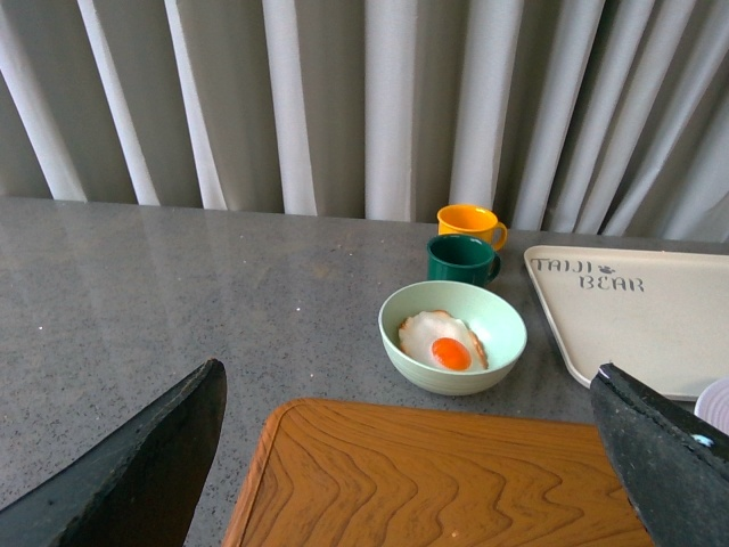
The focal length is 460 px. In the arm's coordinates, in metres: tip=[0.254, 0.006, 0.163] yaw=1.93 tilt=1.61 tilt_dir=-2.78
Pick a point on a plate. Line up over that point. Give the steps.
Plate: at (718, 405)
Spot straight below the gripper: below the image
Gap right in the image ~ 0.300 m
Gap up in the image ~ 0.209 m
Image right, in the arm's axes = (cos(yaw), sin(yaw)) = (cos(1.93), sin(1.93)) = (-0.352, 0.936)
Image up, in the arm's axes = (-sin(yaw), cos(yaw)) = (-0.936, -0.352)
Move = gap right * image right + gap up * image up = 0.300 * (-0.352, 0.936) + 0.209 * (-0.936, -0.352) = (-0.301, 0.207) m
Goal = tip + move = (0.254, 0.006) + (-0.301, 0.207) = (-0.047, 0.213) m
Distance to move = sqrt((-0.301)**2 + 0.207**2) = 0.365 m
Lined up before moving (within 0.02 m)? 0.365 >= 0.02, so no
